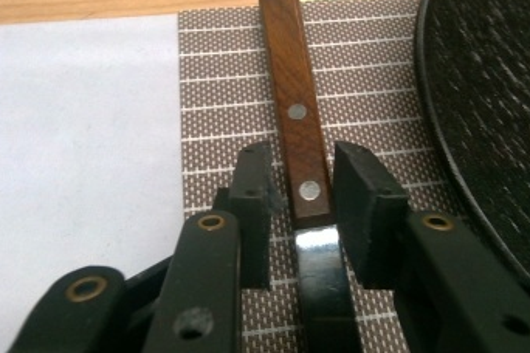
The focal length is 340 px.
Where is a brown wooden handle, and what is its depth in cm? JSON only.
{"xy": [292, 78], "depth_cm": 10.7}
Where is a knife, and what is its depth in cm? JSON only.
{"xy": [324, 287], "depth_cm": 8.4}
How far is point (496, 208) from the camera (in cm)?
8.8
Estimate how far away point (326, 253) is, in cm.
8.8
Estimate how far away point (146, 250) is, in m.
0.10
